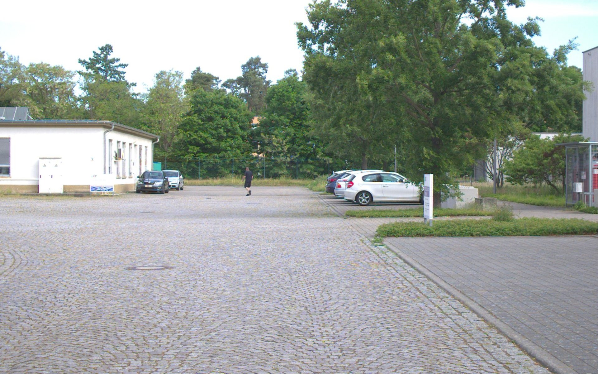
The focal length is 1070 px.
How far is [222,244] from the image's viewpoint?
21.8 meters

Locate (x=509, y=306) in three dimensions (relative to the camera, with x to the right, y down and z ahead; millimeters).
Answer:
(2332, 1341, 11708)

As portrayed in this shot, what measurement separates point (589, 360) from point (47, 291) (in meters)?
7.43

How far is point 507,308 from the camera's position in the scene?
11.5m

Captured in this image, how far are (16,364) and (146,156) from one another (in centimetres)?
6854

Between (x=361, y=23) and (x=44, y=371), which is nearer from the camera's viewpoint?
(x=44, y=371)

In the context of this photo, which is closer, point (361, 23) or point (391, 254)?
point (391, 254)

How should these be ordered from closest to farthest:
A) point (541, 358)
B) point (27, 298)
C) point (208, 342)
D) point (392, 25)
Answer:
1. point (541, 358)
2. point (208, 342)
3. point (27, 298)
4. point (392, 25)

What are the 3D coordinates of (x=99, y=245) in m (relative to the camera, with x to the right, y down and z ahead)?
(-4.11, 1.29, 22.21)

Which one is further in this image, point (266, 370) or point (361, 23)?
point (361, 23)

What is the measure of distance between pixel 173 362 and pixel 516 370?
8.85 feet

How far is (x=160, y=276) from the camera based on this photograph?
50.6ft

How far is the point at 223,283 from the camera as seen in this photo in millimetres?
14311

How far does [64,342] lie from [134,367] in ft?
4.88

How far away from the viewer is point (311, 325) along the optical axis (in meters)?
10.4

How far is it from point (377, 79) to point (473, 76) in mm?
2935

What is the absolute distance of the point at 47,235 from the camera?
1011 inches

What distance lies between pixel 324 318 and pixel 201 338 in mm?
1755

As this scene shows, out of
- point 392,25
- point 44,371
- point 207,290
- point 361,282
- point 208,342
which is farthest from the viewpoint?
point 392,25

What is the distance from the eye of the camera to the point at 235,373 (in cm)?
807

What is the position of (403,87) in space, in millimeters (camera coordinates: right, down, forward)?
(3304, -2947, 33162)

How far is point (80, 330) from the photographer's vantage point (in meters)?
10.1

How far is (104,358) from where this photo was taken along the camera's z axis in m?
8.72
